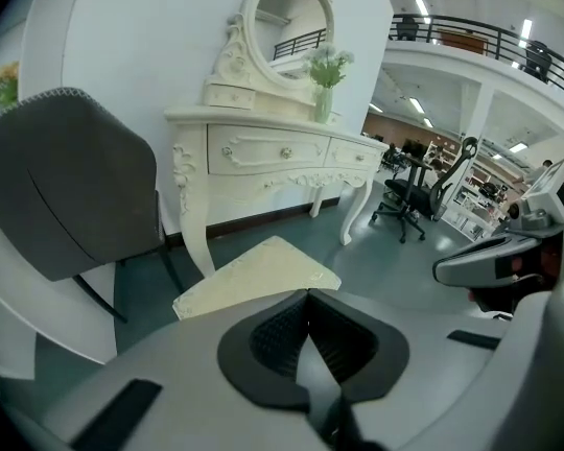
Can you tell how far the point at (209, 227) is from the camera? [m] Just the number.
0.965
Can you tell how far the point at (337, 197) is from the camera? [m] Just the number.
1.584
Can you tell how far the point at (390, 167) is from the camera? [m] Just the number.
4.558
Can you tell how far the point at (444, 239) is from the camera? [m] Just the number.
1.434
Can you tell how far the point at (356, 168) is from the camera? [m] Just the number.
0.656
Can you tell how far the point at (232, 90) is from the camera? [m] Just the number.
0.447
